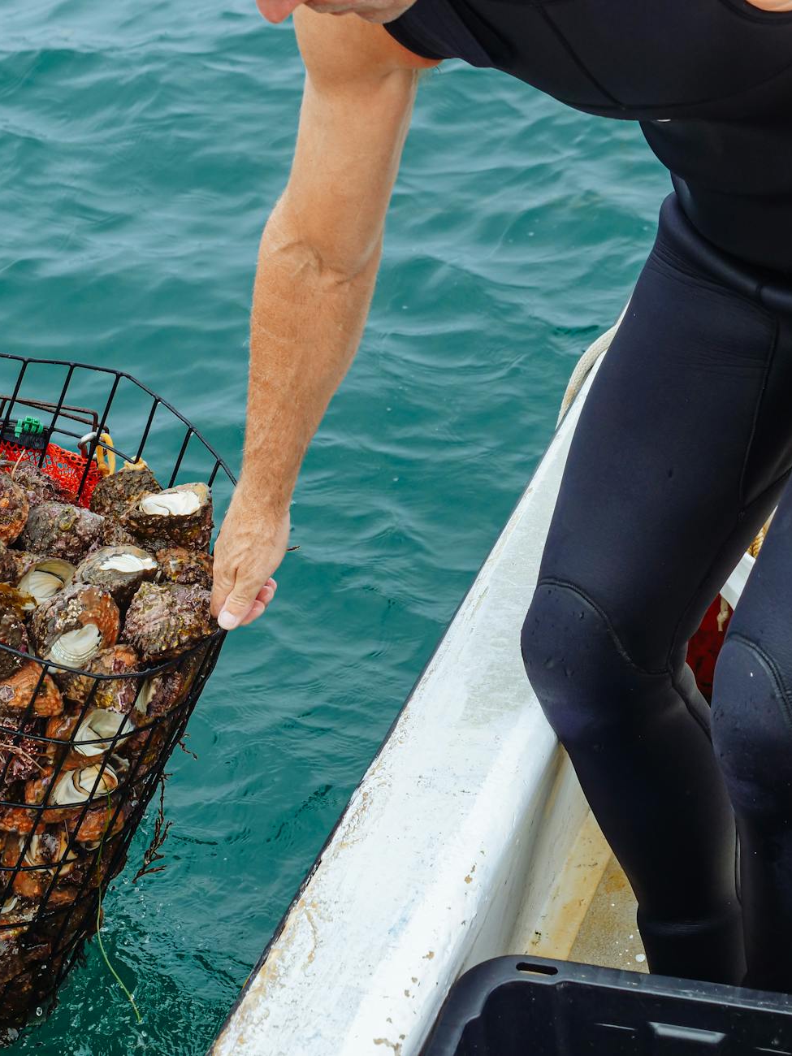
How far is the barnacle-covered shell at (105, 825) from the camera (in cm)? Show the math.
Edges: (74, 839), (128, 806)
True size: about 8.9 cm
Size in pixels = sqrt((128 - 74)^2 + (839 - 806)^2) = 63 px
Focal length: about 1340 px
Distance from the camera = focal length * true size / size in pixels = 1340 * 8.9 / 63 = 189.3 cm
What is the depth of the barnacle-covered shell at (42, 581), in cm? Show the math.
Edges: (20, 596), (69, 561)
True size: about 9.0 cm
Size in pixels = sqrt((69 - 20)^2 + (596 - 561)^2) = 60 px
Distance from the camera = focal length * true size / size in pixels = 1340 * 9.0 / 60 = 201.0 cm
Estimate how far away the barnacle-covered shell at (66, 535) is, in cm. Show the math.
Edges: (26, 522), (99, 540)
True size: about 11.4 cm
Size in pixels = sqrt((99 - 26)^2 + (540 - 522)^2) = 75 px
Distance from the camera = focal length * true size / size in pixels = 1340 * 11.4 / 75 = 203.7 cm
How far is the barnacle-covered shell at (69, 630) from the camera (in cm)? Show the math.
Edges: (31, 625), (120, 625)
True size: about 12.1 cm
Size in pixels = 120 - 31 = 89 px
Distance from the camera = focal length * true size / size in pixels = 1340 * 12.1 / 89 = 182.2 cm
